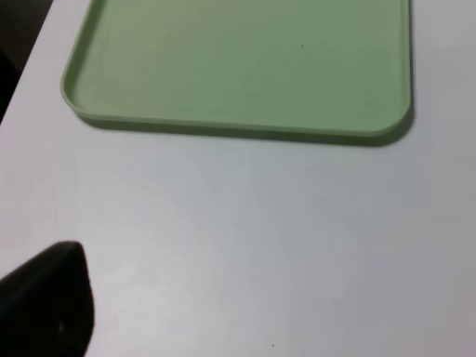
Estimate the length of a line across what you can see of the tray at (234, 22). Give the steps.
Real size ≈ 27.1 cm
Opposite edges: (82, 27), (408, 27)
Apparent size = 408 − 82 = 326 px
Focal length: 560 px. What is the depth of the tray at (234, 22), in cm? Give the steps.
Depth = focal length × real size / apparent size = 560 × 27.1 / 326 = 46.6 cm
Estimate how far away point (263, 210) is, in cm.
39.2
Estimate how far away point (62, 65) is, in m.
0.464
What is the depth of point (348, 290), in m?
0.361
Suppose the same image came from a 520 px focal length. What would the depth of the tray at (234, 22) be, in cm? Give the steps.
Depth = focal length × real size / apparent size = 520 × 27.1 / 326 = 43.2 cm
